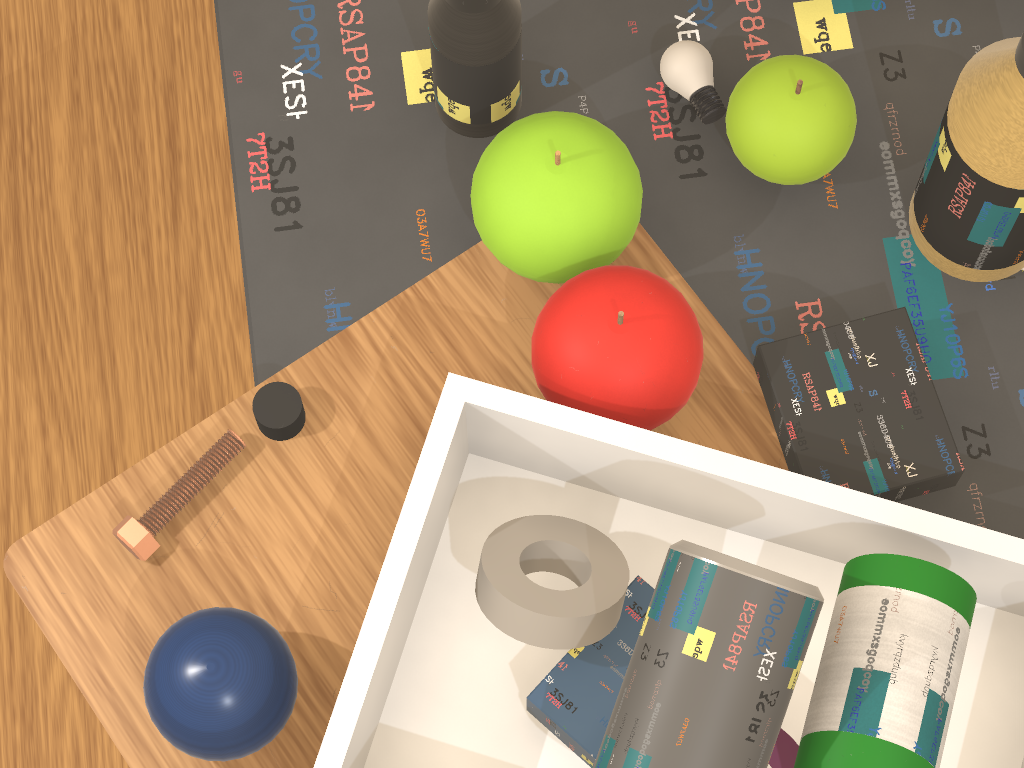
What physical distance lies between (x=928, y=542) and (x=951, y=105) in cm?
19.1

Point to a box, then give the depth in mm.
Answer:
(860, 408), 1013 mm

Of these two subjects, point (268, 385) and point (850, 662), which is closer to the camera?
point (850, 662)

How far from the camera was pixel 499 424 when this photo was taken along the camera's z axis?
0.98 meters

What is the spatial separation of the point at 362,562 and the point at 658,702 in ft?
0.65

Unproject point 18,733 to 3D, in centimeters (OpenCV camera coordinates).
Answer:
(-35.8, 25.4, 160.5)

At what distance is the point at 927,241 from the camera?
105.4 cm

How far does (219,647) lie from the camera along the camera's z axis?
0.94 metres

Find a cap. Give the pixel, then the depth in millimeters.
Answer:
(279, 411), 1023 millimeters

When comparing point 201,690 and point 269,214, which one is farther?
point 269,214

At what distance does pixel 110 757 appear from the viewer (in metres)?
1.60

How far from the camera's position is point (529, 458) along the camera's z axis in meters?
1.01

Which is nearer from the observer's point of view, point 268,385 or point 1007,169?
point 1007,169

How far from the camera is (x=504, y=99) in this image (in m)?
1.06

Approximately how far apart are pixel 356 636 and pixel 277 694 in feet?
0.23

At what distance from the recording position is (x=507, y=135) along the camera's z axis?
1021 millimetres

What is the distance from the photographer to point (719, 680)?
86.4cm

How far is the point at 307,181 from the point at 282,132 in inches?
1.17

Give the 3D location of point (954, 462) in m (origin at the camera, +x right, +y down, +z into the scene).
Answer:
(0.201, 0.036, 1.004)
